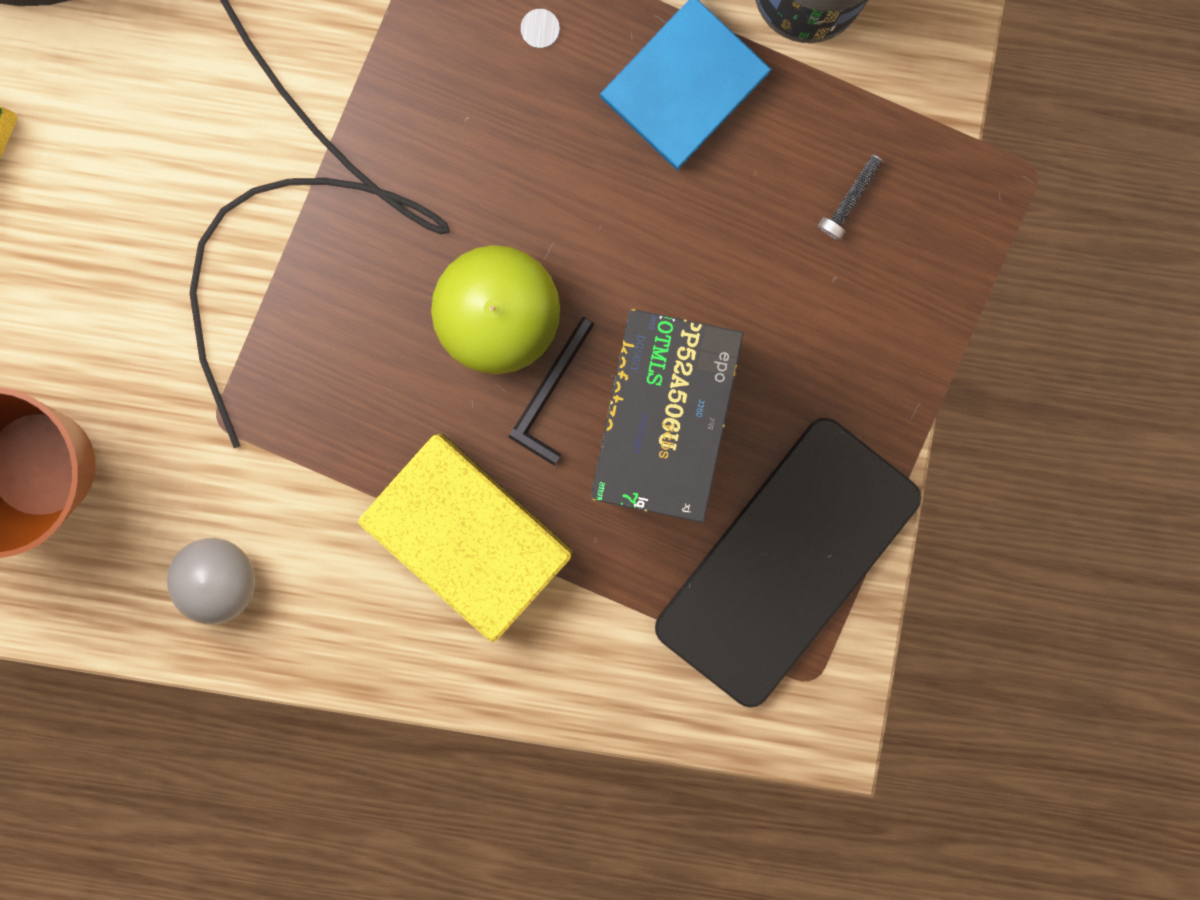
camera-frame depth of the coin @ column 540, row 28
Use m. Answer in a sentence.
Along the camera's viewing axis, the coin @ column 540, row 28 is 1.29 m out.
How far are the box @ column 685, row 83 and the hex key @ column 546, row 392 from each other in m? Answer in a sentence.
The vector from the box @ column 685, row 83 to the hex key @ column 546, row 392 has a length of 0.19 m.
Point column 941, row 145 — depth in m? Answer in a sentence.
In camera coordinates, point column 941, row 145 has a depth of 1.29 m.
